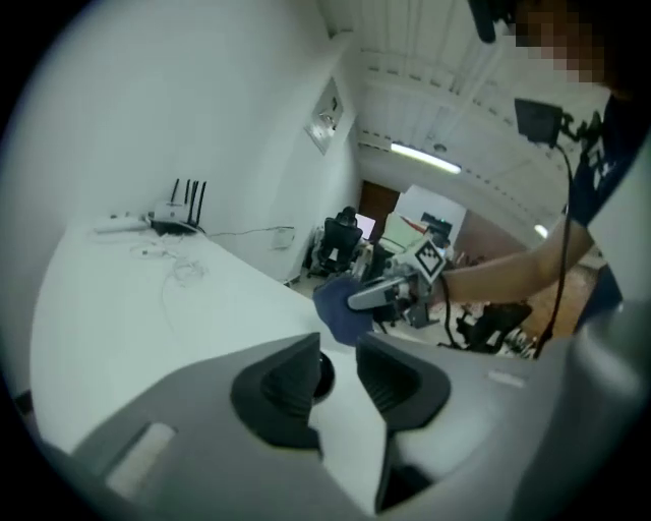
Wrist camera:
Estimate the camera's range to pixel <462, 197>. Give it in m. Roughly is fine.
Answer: 2.8 meters.
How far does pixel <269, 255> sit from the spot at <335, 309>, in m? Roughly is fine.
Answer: 1.2 meters.
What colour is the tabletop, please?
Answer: The tabletop is white.
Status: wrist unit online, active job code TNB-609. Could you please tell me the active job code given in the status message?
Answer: The active job code is TNB-609.
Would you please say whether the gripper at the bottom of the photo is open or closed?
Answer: The gripper is open, with a gap between its two jaws.
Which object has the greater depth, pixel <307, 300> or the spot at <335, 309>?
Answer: Pixel <307, 300>.
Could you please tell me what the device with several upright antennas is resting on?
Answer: The device with the antennas is on the table.
